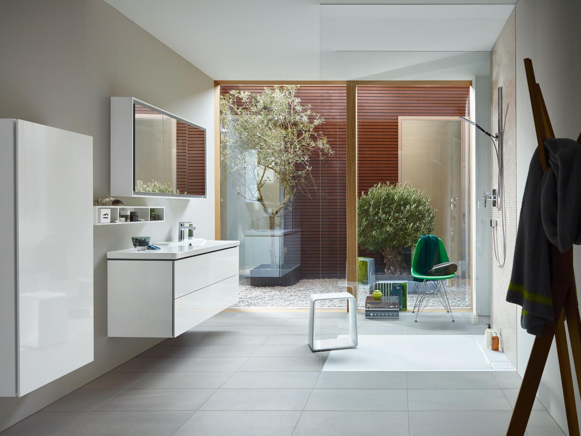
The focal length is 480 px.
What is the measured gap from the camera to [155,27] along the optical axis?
13.0 feet

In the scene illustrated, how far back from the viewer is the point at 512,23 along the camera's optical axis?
10.6 ft

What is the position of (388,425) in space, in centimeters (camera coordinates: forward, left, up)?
(254, -52, -111)

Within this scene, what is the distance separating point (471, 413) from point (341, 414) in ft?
2.40

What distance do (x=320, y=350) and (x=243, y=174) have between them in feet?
8.58

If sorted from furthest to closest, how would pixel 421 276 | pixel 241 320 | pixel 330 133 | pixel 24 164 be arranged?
1. pixel 241 320
2. pixel 330 133
3. pixel 421 276
4. pixel 24 164

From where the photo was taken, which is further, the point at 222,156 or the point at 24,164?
the point at 222,156

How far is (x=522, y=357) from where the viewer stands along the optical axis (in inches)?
122

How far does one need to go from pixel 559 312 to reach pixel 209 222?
403 centimetres

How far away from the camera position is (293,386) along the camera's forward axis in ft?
10.4

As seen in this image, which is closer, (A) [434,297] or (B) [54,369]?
(B) [54,369]

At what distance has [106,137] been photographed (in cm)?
349

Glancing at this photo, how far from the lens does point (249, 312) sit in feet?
18.2

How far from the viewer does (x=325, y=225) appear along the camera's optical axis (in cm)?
375

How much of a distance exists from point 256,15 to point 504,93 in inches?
76.3

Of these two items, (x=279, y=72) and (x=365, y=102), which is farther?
(x=279, y=72)

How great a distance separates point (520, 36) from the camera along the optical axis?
10.2 feet

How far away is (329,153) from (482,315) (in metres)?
1.97

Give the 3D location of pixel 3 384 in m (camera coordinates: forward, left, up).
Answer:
(2.21, 1.33, -0.77)

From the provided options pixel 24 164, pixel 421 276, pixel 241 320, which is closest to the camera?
pixel 24 164

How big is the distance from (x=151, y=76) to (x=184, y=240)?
152 cm

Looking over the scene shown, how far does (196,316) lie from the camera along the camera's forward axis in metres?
3.85

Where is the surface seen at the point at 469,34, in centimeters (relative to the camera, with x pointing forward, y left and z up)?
(331, -124, 128)
